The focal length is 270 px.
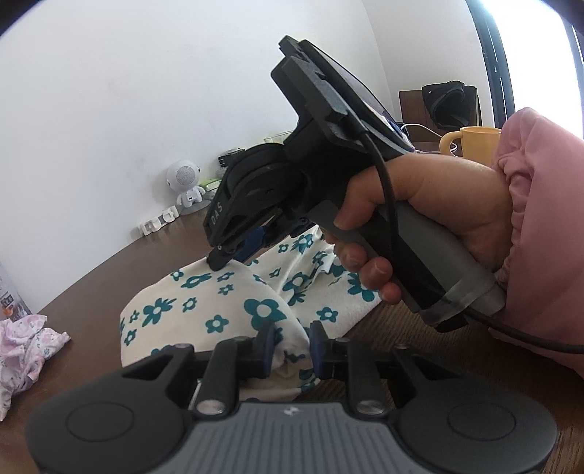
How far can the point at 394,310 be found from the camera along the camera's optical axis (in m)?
0.201

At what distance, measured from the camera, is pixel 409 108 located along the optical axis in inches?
41.84

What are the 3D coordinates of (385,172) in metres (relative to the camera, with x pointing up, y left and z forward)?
(0.041, -0.041, 0.110)

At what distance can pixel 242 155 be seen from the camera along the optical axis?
138 mm

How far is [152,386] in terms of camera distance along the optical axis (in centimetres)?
6.1

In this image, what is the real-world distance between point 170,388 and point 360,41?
1.552m

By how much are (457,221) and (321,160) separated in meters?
0.076

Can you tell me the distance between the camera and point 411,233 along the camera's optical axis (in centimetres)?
12.7

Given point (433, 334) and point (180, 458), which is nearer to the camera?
point (180, 458)

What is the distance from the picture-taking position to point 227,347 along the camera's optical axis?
95mm

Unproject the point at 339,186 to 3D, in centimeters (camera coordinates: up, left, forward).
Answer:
(4.3, -2.6, 14.3)

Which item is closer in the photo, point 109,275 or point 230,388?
point 230,388

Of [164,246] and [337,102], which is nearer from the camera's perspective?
[337,102]

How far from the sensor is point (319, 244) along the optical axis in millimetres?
275

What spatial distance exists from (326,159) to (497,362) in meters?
0.165

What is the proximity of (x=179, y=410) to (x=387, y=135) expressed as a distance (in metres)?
0.151

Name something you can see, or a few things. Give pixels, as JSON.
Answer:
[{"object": "garment", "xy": [219, 303]}]

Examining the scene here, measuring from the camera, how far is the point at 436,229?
0.124m
